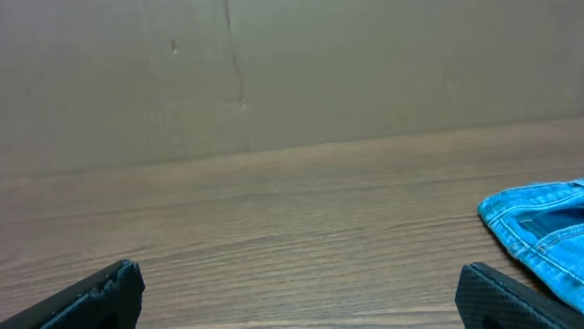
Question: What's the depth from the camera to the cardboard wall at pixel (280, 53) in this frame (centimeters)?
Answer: 57.4 centimeters

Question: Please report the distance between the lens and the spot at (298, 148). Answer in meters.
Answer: 0.636 meters

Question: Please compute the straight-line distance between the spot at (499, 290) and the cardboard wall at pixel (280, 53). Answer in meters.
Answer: 0.547 meters

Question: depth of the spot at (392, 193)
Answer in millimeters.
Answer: 461 millimeters

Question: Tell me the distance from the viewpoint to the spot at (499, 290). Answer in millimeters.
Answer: 76 millimeters

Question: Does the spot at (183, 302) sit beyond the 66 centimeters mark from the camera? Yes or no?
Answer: no

